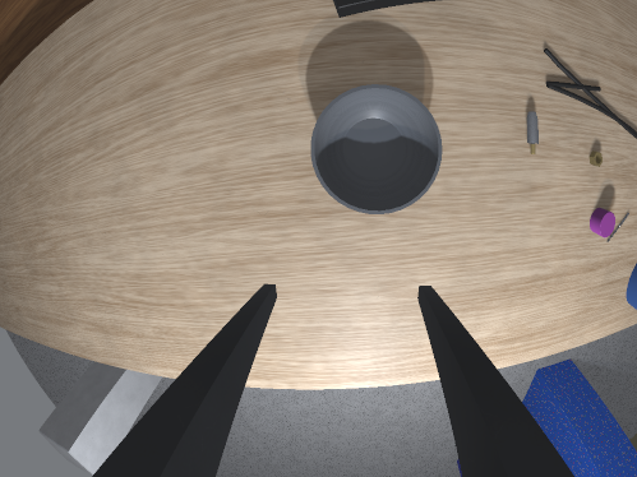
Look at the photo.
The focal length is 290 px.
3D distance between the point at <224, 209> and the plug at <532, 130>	31.0 centimetres.
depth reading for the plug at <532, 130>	20.2 centimetres.
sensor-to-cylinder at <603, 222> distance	21.0 centimetres.
